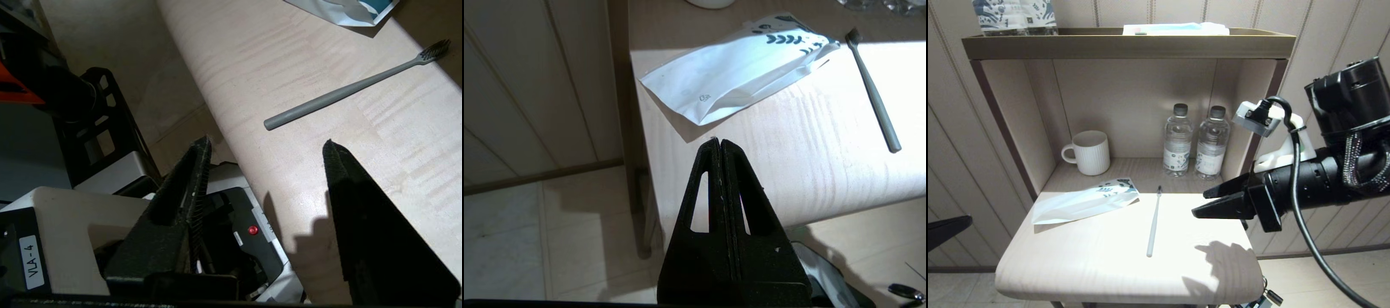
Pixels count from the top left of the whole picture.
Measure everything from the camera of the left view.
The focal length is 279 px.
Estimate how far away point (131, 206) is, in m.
0.375
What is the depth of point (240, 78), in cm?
30.7
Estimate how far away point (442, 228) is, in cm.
22.0
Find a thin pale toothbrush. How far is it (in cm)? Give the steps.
Pixel: (345, 92)
Edges: (266, 128), (448, 45)
Span in the image = √((448 − 266)² + (128 − 45)²) = 200 px
Actual span ≈ 17.6 cm
Distance = focal length × actual span / span in the image = 279 × 17.6 / 200 = 24.6 cm
